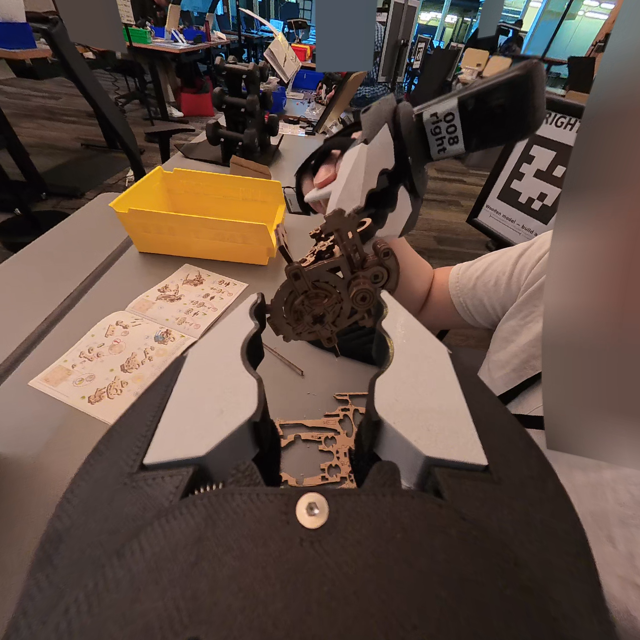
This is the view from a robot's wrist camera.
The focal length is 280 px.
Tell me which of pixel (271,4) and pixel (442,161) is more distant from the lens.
Pixel (271,4).

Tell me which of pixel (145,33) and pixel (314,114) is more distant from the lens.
Pixel (145,33).

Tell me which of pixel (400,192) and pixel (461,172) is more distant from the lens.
Pixel (461,172).

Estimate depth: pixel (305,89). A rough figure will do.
2.3 m.

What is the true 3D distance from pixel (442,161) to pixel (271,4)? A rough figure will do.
4.4 m.

